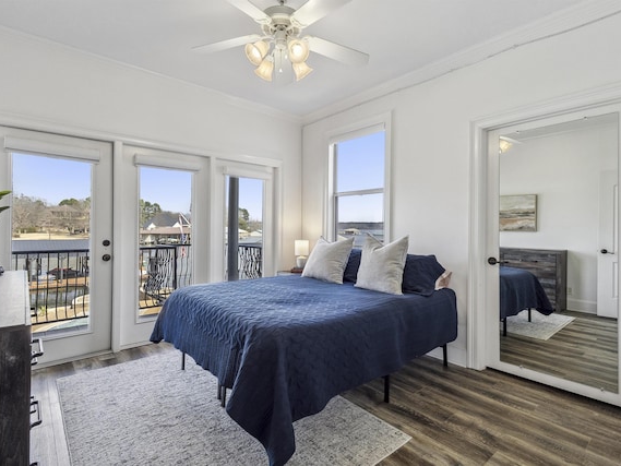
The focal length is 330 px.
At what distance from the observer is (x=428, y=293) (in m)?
2.66

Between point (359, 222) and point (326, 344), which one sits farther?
point (359, 222)

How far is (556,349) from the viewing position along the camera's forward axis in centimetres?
257

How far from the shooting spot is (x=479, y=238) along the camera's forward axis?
9.33 ft

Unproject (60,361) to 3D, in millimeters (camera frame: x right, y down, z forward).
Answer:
(-2196, 1131, 2896)

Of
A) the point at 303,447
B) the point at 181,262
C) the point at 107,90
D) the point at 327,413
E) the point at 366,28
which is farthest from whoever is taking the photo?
the point at 181,262

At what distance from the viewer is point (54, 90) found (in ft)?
9.20

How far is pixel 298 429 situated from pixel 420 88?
3115 mm

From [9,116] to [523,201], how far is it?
4192mm

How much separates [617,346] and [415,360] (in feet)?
4.72

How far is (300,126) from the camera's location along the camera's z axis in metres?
4.67

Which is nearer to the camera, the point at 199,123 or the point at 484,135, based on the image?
the point at 484,135

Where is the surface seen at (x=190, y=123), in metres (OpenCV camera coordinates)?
(-1.30, -1.19, 3.59)

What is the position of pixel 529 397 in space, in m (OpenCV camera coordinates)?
(1.57, 1.18, 2.37)

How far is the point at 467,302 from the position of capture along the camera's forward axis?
9.57ft

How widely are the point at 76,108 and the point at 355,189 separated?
2.93m

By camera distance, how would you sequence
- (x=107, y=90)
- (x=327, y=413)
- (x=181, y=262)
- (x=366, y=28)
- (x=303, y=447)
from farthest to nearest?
(x=181, y=262) > (x=107, y=90) > (x=366, y=28) > (x=327, y=413) > (x=303, y=447)

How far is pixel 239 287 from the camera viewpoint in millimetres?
2681

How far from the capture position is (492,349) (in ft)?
9.40

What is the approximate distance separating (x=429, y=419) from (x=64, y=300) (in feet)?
10.3

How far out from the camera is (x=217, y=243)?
385cm

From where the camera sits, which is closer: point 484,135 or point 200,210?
point 484,135

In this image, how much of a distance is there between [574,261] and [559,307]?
0.38 metres
